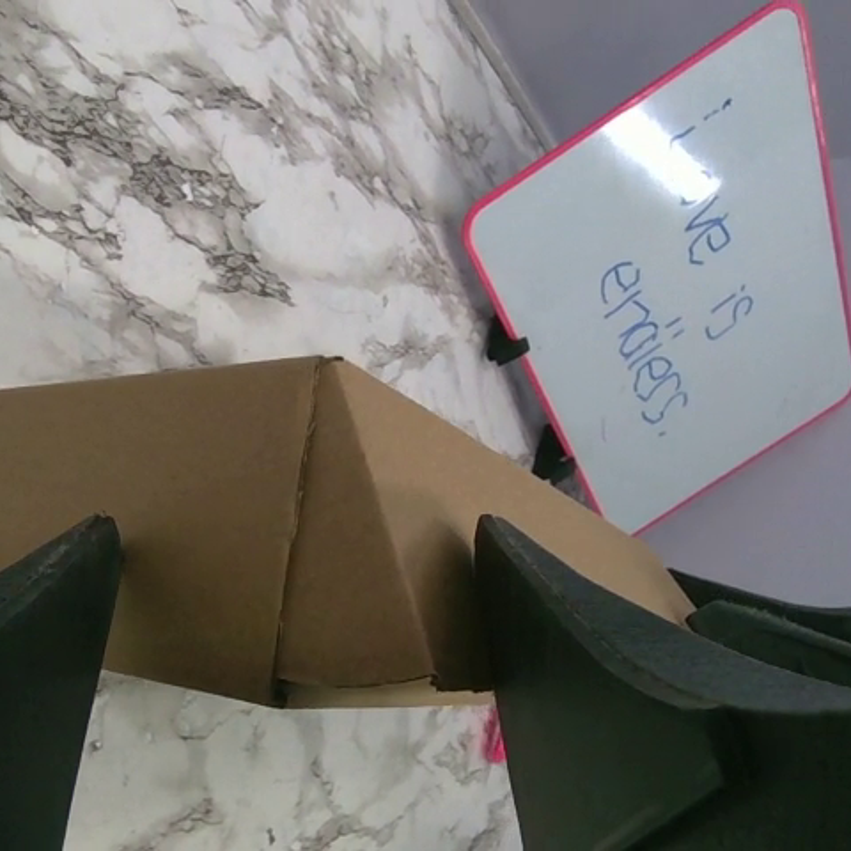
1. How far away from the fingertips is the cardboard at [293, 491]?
About 1.8 cm
